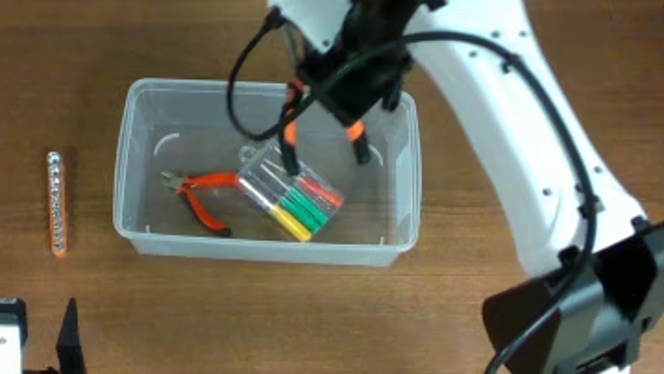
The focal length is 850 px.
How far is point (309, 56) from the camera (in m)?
0.692
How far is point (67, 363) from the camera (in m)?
0.730
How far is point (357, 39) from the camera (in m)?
0.653
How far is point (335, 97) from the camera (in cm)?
68.5
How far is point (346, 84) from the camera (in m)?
0.691
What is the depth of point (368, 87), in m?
0.694
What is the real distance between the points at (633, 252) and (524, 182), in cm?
9.1
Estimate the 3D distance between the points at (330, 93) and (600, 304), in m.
0.284
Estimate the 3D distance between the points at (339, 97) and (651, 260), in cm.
27.1
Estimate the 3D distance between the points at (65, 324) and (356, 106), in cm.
31.8
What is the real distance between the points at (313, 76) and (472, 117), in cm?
18.6
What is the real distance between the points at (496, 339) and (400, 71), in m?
0.241
